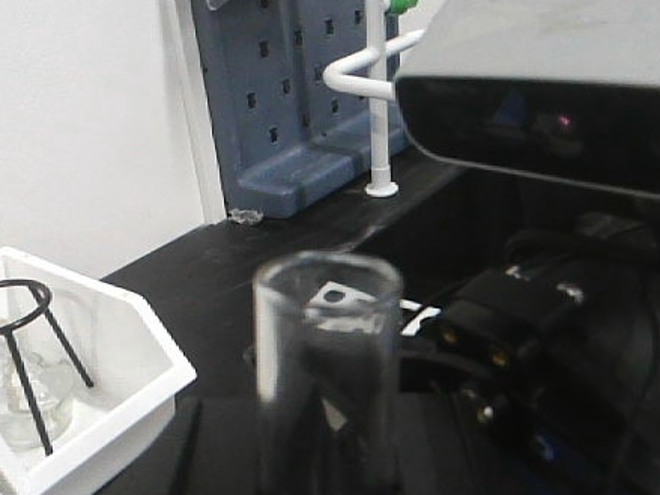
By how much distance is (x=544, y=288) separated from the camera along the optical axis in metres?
0.19

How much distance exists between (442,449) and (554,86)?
7.4 cm

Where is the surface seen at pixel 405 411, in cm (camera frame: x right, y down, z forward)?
(1.1, 2.4, 10.9)

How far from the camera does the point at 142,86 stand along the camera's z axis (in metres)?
0.84

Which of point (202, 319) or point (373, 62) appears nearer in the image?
point (202, 319)

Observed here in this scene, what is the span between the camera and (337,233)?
905 mm

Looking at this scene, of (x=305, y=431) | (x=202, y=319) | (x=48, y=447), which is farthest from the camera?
(x=202, y=319)

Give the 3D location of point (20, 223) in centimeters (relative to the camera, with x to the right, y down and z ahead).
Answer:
(-31.6, -2.4, 75.9)

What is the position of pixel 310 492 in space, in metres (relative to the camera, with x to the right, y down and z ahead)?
(-0.002, 0.032, 0.096)

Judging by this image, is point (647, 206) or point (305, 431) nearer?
point (305, 431)

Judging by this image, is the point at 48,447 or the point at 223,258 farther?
the point at 223,258

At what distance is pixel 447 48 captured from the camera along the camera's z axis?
165 mm

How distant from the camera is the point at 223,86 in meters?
0.90

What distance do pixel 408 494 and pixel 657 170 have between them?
80mm

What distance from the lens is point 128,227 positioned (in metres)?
0.87

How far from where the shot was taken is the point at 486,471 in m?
0.10

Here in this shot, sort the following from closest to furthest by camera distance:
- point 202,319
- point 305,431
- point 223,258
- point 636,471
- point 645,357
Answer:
point 305,431, point 636,471, point 645,357, point 202,319, point 223,258

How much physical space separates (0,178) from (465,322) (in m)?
0.66

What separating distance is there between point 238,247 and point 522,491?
0.81 metres

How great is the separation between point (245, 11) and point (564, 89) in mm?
816

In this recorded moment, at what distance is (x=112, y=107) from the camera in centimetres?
81.7

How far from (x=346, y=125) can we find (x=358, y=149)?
0.10 m

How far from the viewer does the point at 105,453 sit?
543 millimetres
